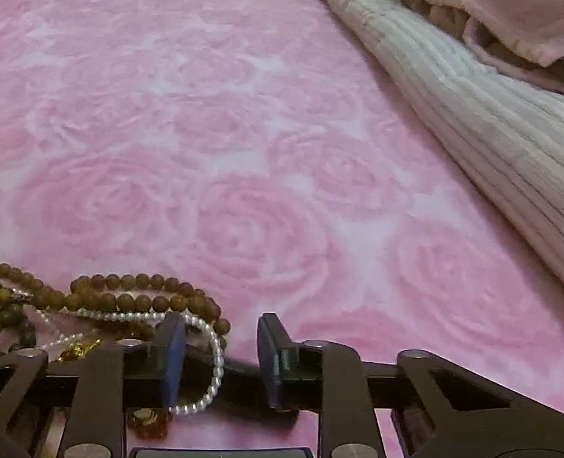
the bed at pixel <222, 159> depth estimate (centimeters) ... 34.1
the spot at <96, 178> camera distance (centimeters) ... 29.1
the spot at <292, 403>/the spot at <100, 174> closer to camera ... spot at <292, 403>
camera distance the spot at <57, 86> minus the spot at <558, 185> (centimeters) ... 14.7
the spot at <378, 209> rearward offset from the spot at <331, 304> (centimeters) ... 8.7
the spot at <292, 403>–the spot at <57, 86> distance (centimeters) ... 43.0
